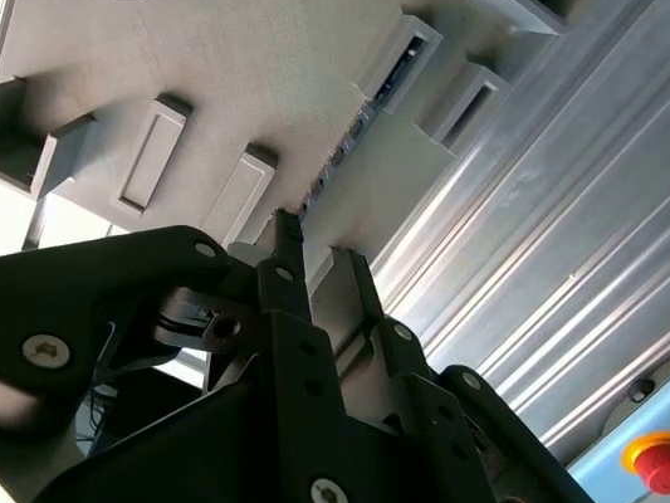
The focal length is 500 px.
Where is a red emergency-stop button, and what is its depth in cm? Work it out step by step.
Pixel: (650, 455)
Edges: (651, 434), (651, 489)
Span in pixels = 489 - 434 = 55 px
True span ≈ 3.1 cm
Depth = focal length × true span / span in pixels = 500 × 3.1 / 55 = 28.2 cm
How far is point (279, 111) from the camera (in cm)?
23.4
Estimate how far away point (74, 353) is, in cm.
7.4
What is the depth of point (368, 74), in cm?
21.9
